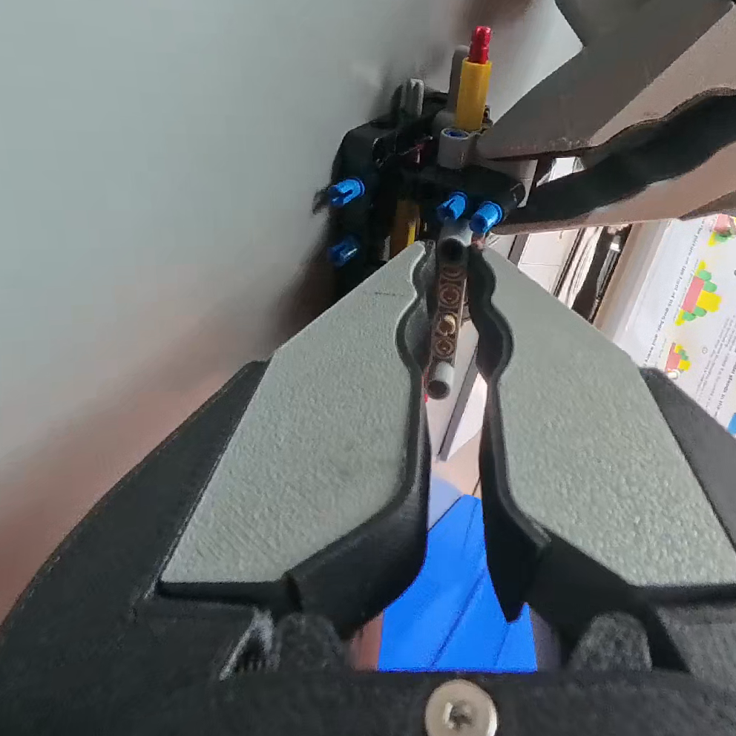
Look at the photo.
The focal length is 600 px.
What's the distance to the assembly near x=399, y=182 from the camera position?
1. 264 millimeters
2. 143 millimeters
2

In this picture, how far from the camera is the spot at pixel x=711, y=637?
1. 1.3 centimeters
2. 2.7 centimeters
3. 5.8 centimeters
3

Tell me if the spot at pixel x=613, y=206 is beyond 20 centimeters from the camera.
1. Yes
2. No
2

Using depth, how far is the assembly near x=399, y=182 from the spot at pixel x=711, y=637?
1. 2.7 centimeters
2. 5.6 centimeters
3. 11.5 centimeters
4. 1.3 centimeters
3

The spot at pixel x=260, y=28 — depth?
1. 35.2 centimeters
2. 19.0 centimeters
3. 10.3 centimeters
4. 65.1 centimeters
3

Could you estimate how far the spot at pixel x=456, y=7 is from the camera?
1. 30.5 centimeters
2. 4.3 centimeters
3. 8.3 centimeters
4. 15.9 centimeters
4

